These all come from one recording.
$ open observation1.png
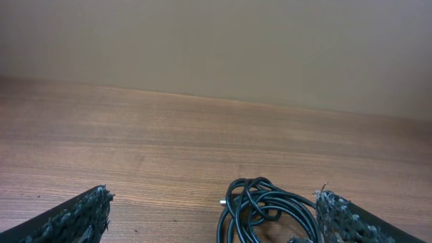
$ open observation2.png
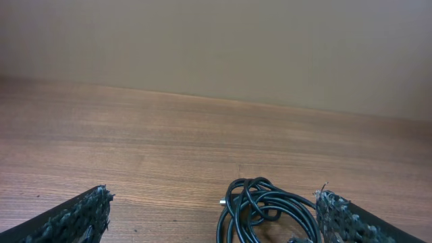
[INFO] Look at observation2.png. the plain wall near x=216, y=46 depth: 22.3 inches
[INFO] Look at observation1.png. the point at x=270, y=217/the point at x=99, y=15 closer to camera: the point at x=270, y=217
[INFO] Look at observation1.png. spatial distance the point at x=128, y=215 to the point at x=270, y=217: 6.9 inches
